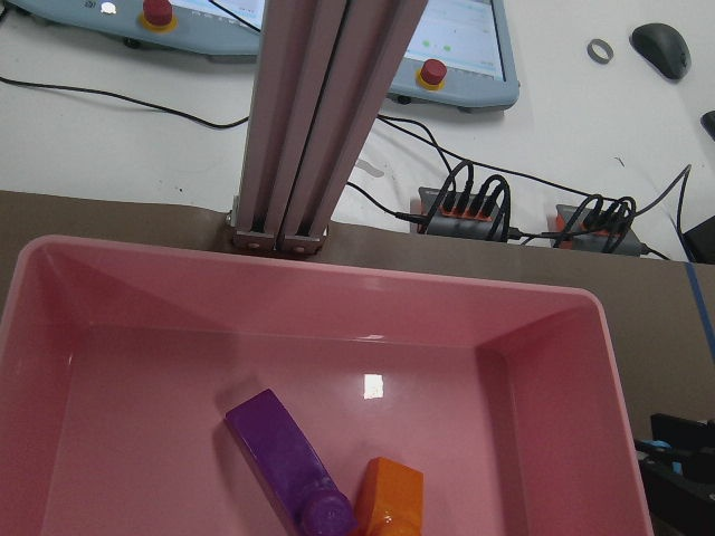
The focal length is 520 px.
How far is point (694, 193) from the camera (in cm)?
72.3
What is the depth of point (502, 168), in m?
0.641
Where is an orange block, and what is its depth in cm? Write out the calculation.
Position in the image: (388, 507)
Edge pixels: (359, 496), (423, 500)
Span in the image = √((423 - 359)² + (500 - 496)²) = 64 px
Physical span ≈ 3.8 cm
Distance from the camera = focal length · physical span / span in the image = 520 · 3.8 / 64 = 30.9 cm
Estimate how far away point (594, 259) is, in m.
0.475
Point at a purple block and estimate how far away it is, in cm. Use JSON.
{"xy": [308, 503], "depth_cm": 27.0}
